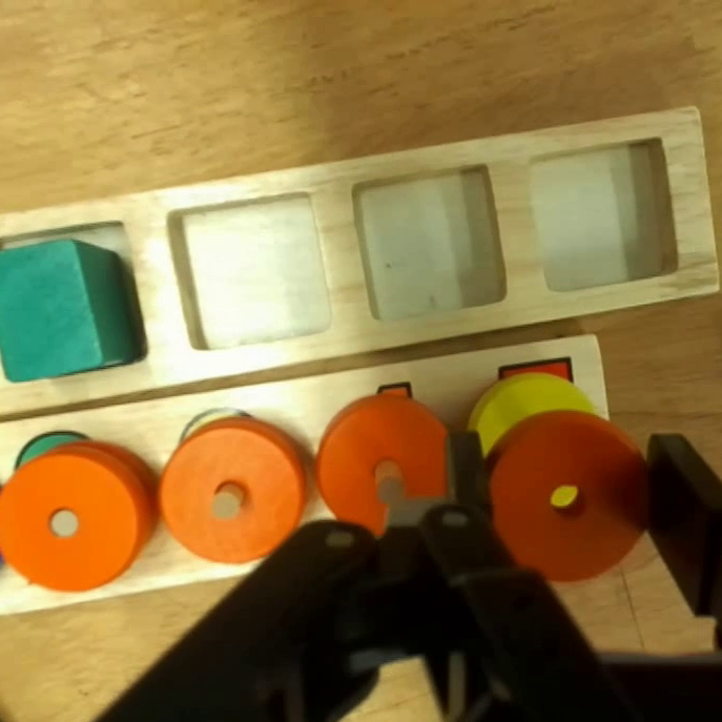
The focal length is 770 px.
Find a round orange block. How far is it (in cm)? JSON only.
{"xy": [568, 469], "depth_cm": 15.9}
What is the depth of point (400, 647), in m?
0.12
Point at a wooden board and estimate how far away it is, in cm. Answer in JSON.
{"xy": [432, 243], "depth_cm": 22.1}
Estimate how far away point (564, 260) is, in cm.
22.3
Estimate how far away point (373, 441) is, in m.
0.20
